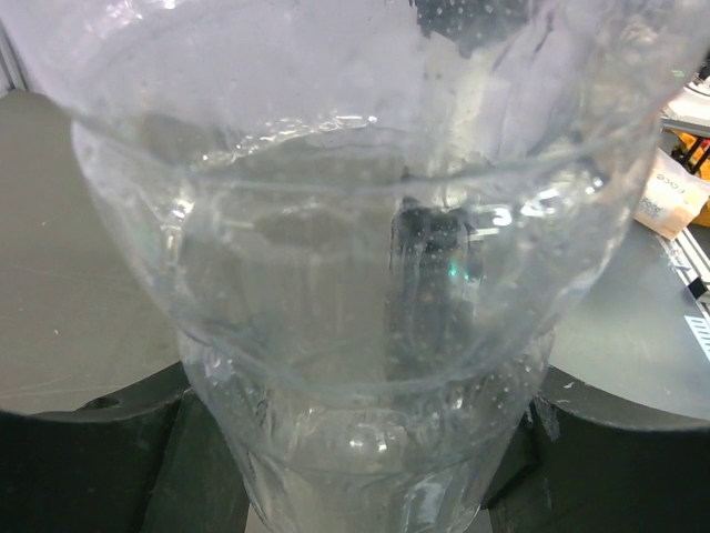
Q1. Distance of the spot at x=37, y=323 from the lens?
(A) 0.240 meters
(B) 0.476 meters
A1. (B)

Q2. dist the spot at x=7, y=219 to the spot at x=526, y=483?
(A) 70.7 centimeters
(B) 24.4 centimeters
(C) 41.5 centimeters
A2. (A)

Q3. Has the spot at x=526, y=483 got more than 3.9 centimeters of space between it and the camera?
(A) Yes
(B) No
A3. (A)

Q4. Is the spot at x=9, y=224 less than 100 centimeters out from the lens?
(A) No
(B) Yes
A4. (B)

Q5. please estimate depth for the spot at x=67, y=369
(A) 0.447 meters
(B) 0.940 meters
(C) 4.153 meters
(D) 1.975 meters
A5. (A)

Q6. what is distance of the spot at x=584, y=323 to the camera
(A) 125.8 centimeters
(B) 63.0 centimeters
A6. (B)

